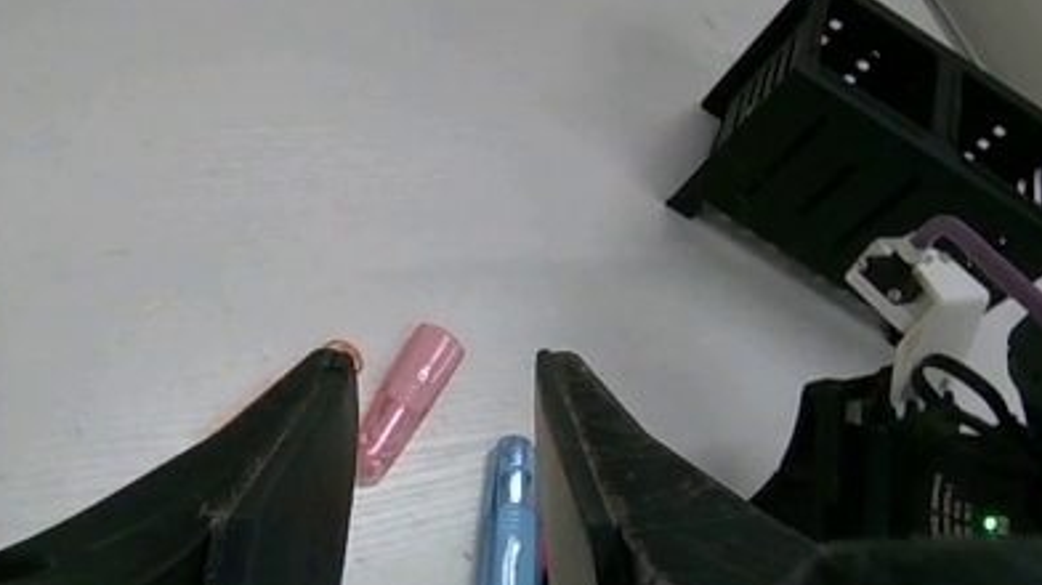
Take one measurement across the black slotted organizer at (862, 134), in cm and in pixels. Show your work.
Actual span: about 14.7 cm
Edge pixels: (825, 275), (964, 61)
Apparent span = sqrt((964 - 825)^2 + (275 - 61)^2) = 255 px
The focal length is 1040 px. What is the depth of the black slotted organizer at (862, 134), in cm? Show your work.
Depth = focal length * actual span / apparent span = 1040 * 14.7 / 255 = 60.0 cm
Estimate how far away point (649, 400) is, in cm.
55.0
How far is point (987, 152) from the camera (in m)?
0.616
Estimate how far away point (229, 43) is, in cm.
56.8
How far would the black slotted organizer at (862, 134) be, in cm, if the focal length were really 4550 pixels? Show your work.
Depth = focal length * actual span / apparent span = 4550 * 14.7 / 255 = 262.3 cm
